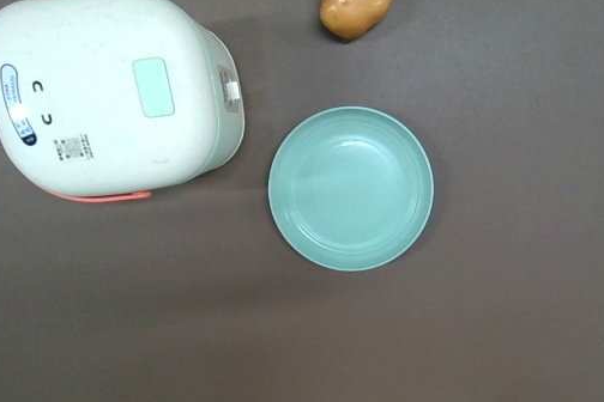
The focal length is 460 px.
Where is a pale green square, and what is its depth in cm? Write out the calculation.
Pixel: (156, 87)
Edge pixels: (147, 59), (159, 116)
Span in the image = √((159 − 147)² + (116 − 59)²) = 58 px
Real span ≈ 4.4 cm
Distance = focal length × real span / span in the image = 460 × 4.4 / 58 = 34.9 cm
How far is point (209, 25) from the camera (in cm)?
52.4
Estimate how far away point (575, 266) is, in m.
0.60
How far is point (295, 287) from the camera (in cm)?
61.5
